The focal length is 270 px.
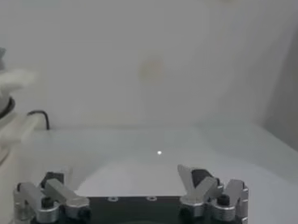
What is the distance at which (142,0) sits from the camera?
56.5 centimetres

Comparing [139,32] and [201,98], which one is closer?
[139,32]

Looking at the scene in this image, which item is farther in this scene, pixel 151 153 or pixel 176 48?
pixel 176 48

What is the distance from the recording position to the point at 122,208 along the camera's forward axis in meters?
0.154

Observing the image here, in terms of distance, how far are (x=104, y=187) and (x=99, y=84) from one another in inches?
11.12

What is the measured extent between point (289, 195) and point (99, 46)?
0.442 meters

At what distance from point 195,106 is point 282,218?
340 millimetres

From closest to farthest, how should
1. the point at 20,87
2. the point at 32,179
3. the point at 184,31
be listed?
the point at 20,87 < the point at 32,179 < the point at 184,31

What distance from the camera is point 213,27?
60.6cm

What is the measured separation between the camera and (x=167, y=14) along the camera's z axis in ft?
1.911

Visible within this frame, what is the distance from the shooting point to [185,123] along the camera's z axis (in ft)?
2.224

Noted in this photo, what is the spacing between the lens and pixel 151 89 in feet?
2.088

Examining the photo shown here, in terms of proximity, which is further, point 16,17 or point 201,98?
point 201,98

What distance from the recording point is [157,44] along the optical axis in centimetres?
60.1

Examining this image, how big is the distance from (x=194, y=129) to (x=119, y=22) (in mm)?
300

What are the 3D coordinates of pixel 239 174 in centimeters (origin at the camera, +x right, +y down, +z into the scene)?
(14.3, 10.0, 45.1)

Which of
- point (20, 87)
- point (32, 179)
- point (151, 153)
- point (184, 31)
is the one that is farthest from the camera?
point (184, 31)

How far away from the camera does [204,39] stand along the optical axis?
612 millimetres

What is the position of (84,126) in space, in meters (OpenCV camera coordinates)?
(-0.161, 0.035, 0.648)

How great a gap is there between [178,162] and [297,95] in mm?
382

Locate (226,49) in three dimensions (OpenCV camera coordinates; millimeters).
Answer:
(171, -140, 628)

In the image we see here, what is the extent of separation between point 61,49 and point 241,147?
438mm

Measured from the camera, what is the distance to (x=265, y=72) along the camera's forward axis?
0.660 metres
